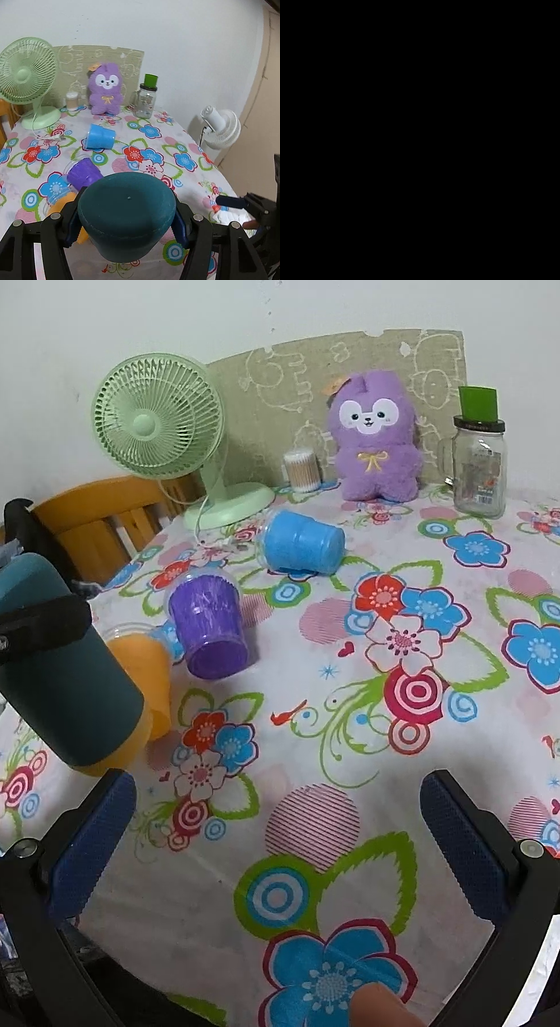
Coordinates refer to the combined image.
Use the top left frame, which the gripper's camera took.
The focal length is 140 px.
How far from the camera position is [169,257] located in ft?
0.60

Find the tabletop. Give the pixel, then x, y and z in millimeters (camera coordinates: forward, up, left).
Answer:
(183, 140), at (523, 1, -168)

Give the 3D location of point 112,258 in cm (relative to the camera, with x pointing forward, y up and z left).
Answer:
(8.9, -10.5, 2.1)

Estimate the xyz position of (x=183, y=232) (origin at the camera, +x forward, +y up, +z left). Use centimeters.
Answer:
(6.6, -5.3, -2.8)

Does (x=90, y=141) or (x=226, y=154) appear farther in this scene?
(x=226, y=154)

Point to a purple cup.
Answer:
(85, 175)

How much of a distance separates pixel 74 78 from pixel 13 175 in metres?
0.45

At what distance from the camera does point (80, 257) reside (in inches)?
6.05

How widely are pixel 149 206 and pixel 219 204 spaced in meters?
0.19

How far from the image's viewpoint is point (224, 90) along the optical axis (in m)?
0.88

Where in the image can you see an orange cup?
[61, 204]

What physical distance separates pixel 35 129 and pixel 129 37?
1.749 feet

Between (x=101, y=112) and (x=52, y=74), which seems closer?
(x=52, y=74)

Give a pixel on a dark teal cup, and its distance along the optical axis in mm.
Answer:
[127,212], 72 mm

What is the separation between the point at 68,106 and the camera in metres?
0.53

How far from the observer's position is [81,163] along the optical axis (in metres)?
0.24

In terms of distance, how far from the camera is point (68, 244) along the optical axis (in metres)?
0.05

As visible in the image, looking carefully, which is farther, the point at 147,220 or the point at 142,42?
the point at 142,42

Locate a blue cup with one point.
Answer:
[100,139]

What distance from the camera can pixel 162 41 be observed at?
1.774ft

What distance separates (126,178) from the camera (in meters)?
0.10

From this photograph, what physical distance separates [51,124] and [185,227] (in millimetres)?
517
